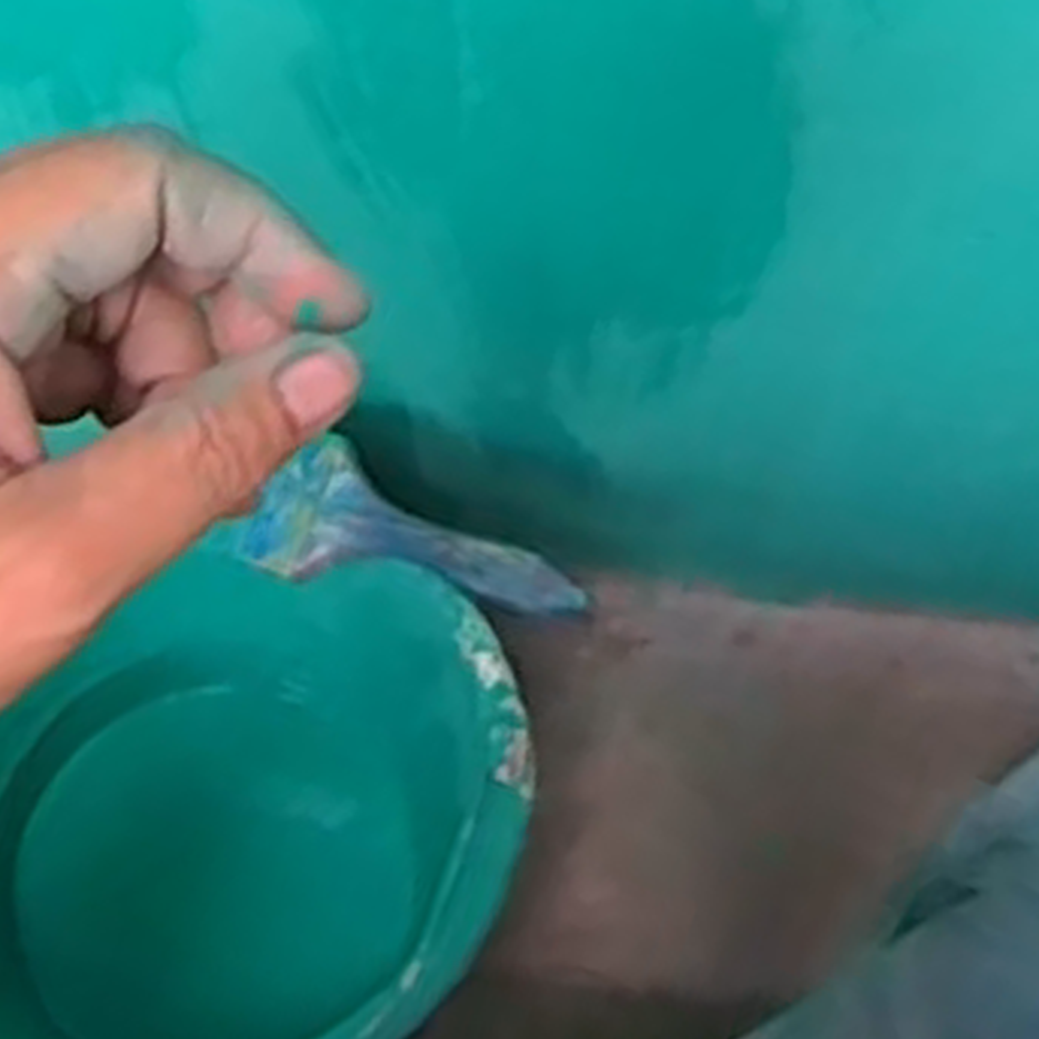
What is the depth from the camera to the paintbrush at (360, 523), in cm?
67.9
